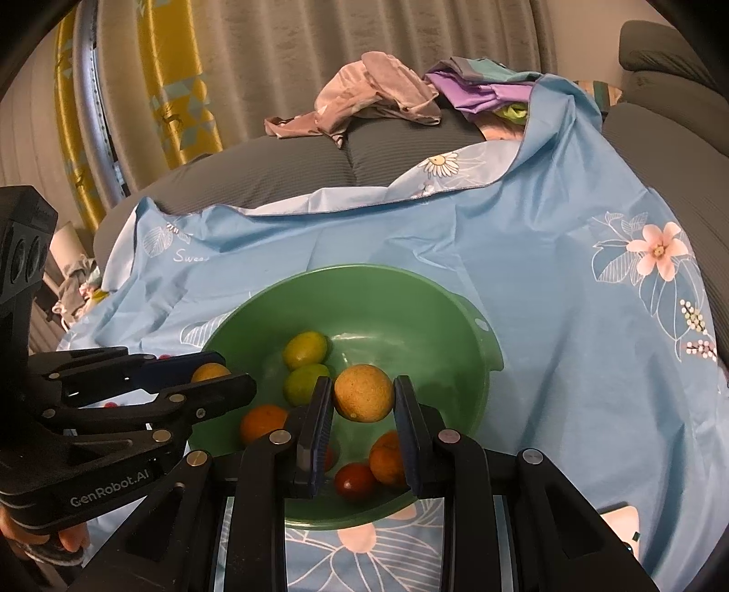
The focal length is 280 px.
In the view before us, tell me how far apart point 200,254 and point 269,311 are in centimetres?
41.4

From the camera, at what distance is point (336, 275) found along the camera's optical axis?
246 mm

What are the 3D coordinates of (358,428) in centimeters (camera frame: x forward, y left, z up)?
(21.1, 0.4, -9.3)

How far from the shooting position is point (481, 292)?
31.4cm

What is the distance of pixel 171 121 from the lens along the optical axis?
0.641 meters

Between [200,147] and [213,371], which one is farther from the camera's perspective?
[200,147]

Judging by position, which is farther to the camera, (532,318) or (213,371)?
(532,318)

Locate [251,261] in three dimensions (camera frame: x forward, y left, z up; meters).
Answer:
(0.460, 0.196, 0.089)

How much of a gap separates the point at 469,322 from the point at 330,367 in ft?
0.446

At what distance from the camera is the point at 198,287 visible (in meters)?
0.430

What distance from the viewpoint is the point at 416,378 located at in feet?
0.755

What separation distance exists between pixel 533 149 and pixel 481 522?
50.3 cm

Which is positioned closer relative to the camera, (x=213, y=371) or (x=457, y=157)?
(x=213, y=371)

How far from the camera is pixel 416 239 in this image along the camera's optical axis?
1.214ft

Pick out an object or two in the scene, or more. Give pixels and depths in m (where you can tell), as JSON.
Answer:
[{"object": "yellow curtain", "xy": [182, 77]}, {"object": "yellow-orange fruit", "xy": [363, 391], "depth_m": 0.106}, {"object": "green bowl", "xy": [433, 291], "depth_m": 0.207}]

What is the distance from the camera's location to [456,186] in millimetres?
427

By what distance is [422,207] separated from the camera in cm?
46.4

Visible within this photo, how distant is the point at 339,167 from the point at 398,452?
0.506 metres
